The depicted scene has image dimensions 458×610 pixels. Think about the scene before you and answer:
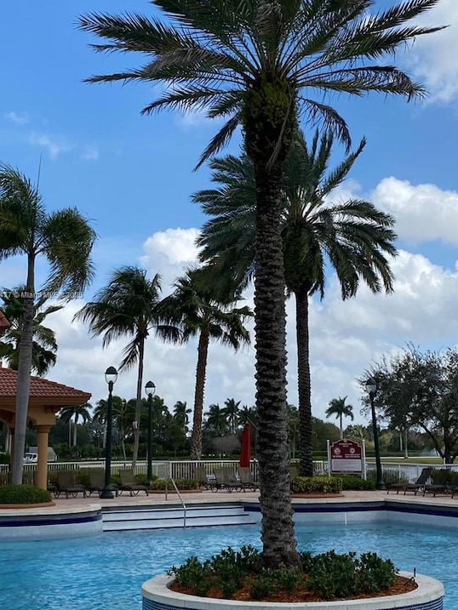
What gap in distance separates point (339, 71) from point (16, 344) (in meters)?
40.2

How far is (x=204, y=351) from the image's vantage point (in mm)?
39911

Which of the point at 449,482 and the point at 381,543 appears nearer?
the point at 381,543

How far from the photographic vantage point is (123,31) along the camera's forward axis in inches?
479

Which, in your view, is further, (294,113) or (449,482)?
(449,482)

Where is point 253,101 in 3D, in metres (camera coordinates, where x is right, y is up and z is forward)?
(0.36, 2.99, 11.08)

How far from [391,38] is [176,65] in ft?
11.8

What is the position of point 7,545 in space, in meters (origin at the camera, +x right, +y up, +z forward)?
(-5.43, -5.90, 18.74)

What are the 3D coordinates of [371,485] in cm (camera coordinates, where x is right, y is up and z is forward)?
(562, -711, 2981)

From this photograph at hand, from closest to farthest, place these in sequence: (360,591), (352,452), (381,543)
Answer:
(360,591) < (381,543) < (352,452)

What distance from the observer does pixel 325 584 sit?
28.5ft

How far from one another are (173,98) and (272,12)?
13.2ft

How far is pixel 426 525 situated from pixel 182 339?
20694 millimetres

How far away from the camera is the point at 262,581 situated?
28.8ft

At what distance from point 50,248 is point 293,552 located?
15960mm

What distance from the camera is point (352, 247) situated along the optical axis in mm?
27360

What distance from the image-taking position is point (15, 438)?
23204mm

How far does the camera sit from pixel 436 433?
44951mm

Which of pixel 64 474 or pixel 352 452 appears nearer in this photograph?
pixel 64 474

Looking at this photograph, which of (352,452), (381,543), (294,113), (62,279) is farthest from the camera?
(352,452)

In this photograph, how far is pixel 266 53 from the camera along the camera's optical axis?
11499mm

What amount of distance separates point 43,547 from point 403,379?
2869 cm

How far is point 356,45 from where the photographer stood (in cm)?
1244
